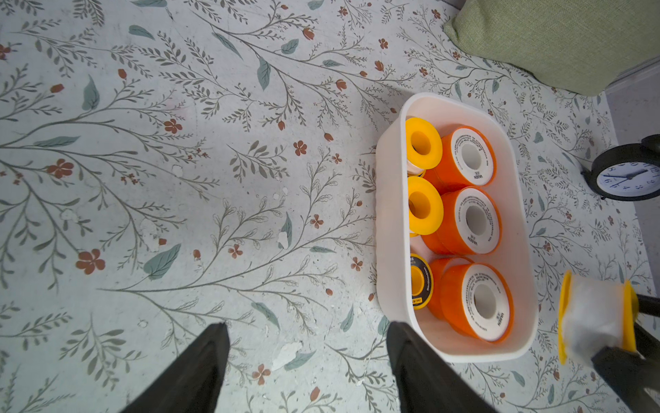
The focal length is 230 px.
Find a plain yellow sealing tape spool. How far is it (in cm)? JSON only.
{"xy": [425, 208], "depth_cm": 25.3}
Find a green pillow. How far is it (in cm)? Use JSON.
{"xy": [576, 42], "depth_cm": 34.1}
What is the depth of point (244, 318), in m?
0.207
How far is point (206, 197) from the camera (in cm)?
21.8
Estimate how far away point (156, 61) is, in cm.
22.9
